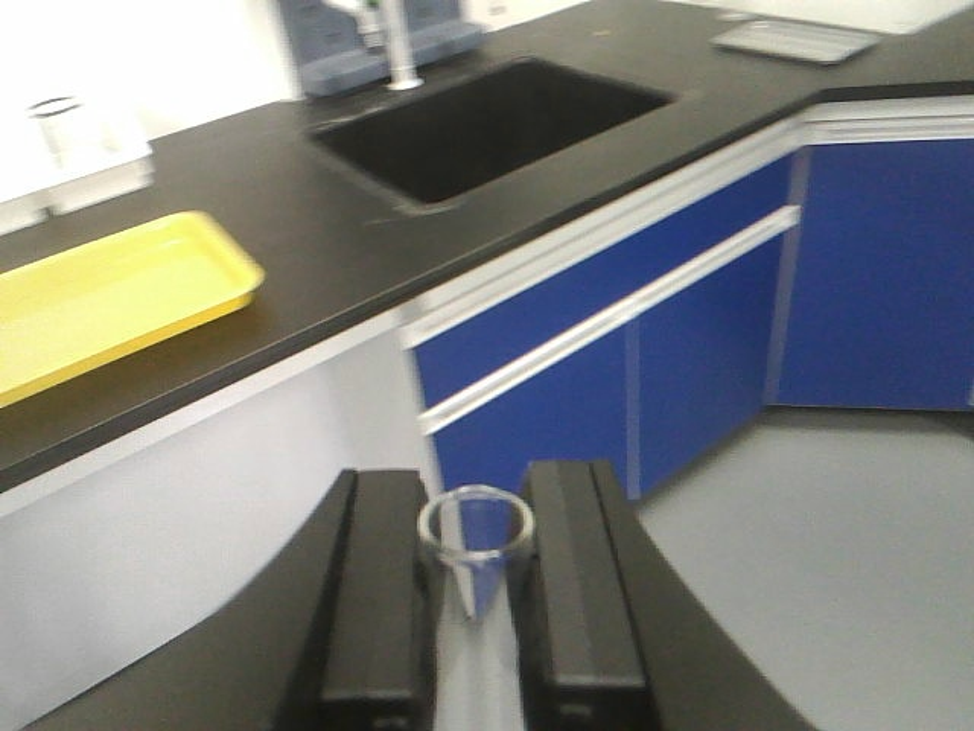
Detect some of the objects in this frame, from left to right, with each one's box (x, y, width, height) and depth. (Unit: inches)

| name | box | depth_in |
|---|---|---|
| yellow tray | [0, 212, 263, 195] | 34.4 |
| white box | [47, 99, 107, 116] | 43.8 |
| black sink | [312, 59, 359, 145] | 55.7 |
| blue cabinet | [415, 158, 375, 249] | 38.5 |
| blue cabinet | [434, 330, 193, 160] | 46.6 |
| blue cabinet | [638, 238, 143, 254] | 52.6 |
| metal tray | [712, 20, 168, 44] | 50.2 |
| blue cabinet | [776, 140, 198, 270] | 55.0 |

